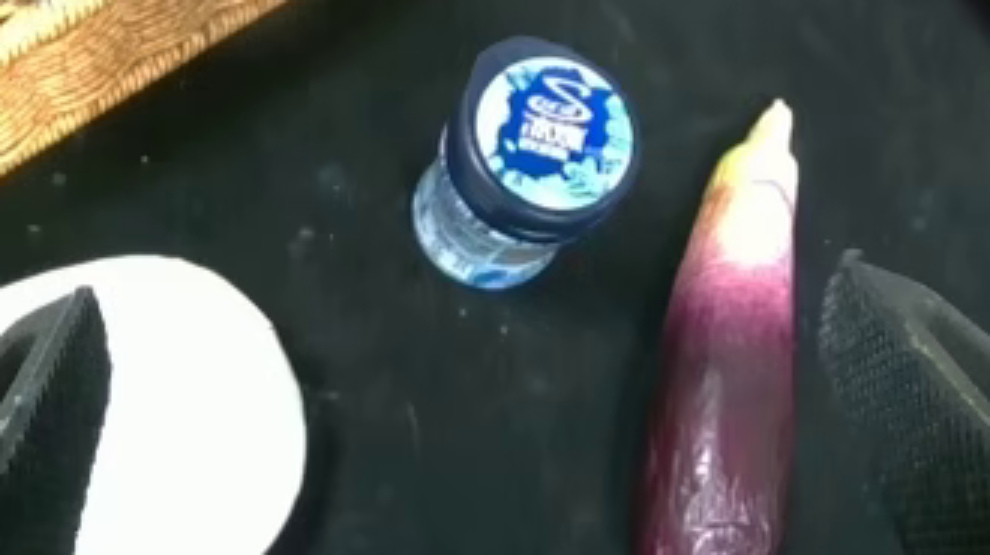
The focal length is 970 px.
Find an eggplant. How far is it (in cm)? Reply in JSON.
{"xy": [721, 415], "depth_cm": 27.3}
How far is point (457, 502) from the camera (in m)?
0.30
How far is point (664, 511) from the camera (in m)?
0.28
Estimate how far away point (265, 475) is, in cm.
28.2
